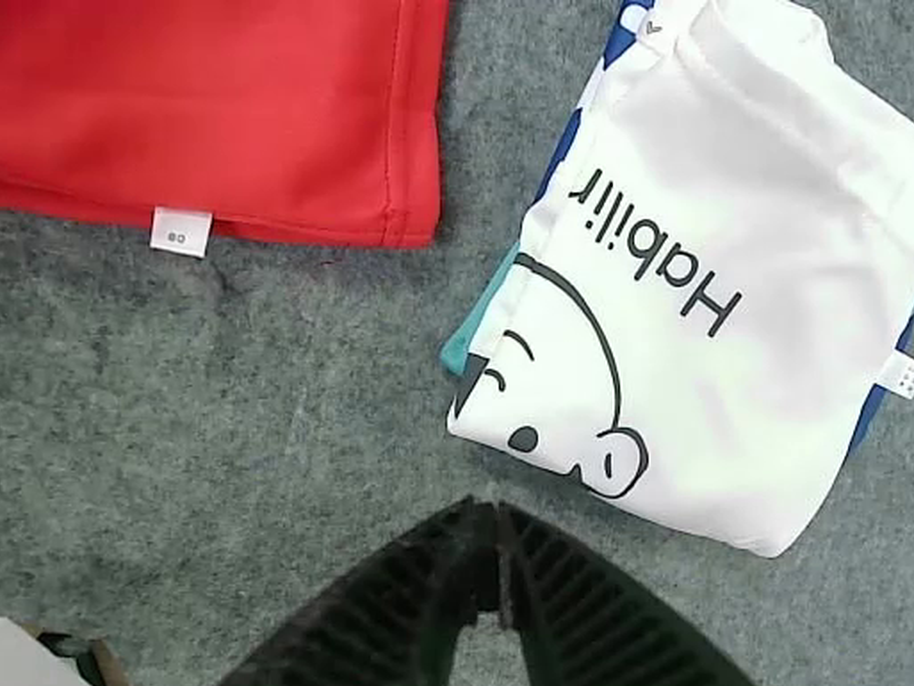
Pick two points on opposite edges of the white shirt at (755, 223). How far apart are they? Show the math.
Actual size ≈ 15.9 cm
Opposite edges: (611, 501), (838, 64)
Apparent size = sqrt((838 - 611)^2 + (501 - 64)^2) = 492 px
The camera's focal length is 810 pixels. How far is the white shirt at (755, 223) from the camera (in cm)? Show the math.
Distance = focal length * actual size / apparent size = 810 * 15.9 / 492 = 26.2 cm
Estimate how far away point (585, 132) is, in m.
0.26
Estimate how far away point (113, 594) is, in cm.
26.1
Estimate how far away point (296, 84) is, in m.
0.25
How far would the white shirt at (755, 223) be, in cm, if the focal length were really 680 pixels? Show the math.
Distance = focal length * actual size / apparent size = 680 * 15.9 / 492 = 22.0 cm
